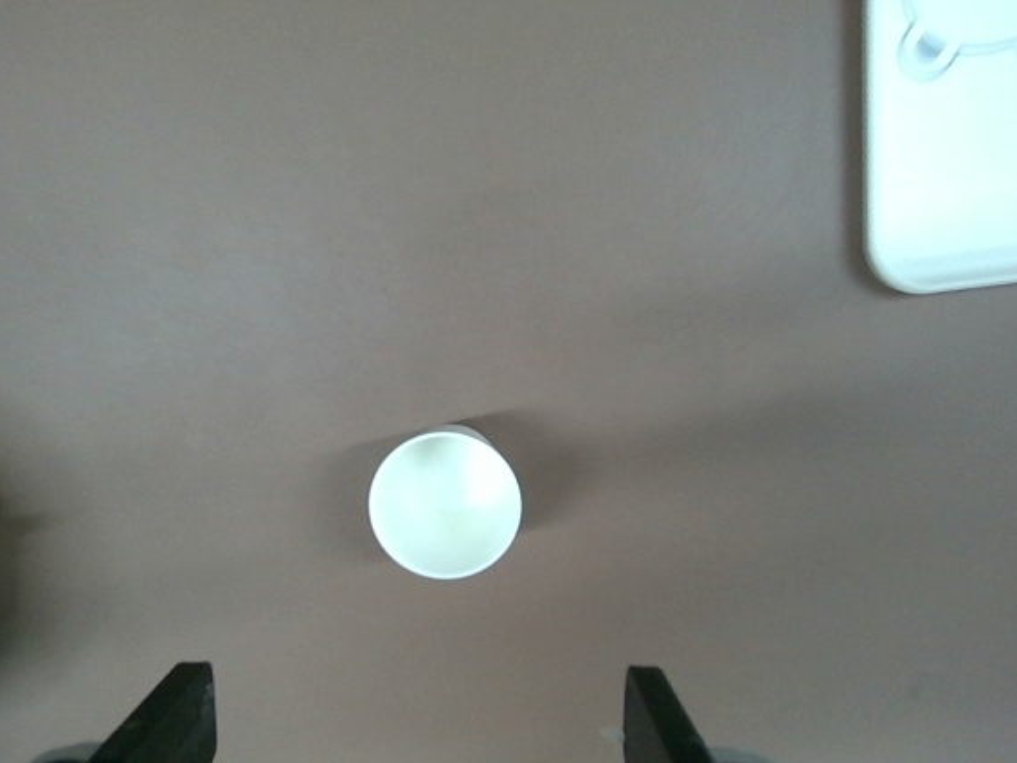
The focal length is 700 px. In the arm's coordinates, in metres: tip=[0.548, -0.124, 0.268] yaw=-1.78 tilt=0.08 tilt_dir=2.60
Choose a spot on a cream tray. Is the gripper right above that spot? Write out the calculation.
Cream tray: at (945, 215)
Going straight down, the gripper lands at: (457, 468)
Error right in the image: about 0.283 m
Error up in the image: about 0.145 m
Image right, in the arm's axes = (cos(yaw), sin(yaw)) = (cos(-1.78), sin(-1.78)) = (-0.208, -0.978)
Image up, in the arm's axes = (-sin(yaw), cos(yaw)) = (0.978, -0.208)
Move = error right * image right + error up * image up = 0.283 * (-0.208, -0.978) + 0.145 * (0.978, -0.208) = (0.083, -0.307) m
Goal = tip + move = (0.548, -0.124) + (0.083, -0.307) = (0.631, -0.431) m
Distance to move = sqrt(0.083^2 + (-0.307)^2) = 0.318 m
Lined up (within 0.02 m)? 0.318 >= 0.02, so no
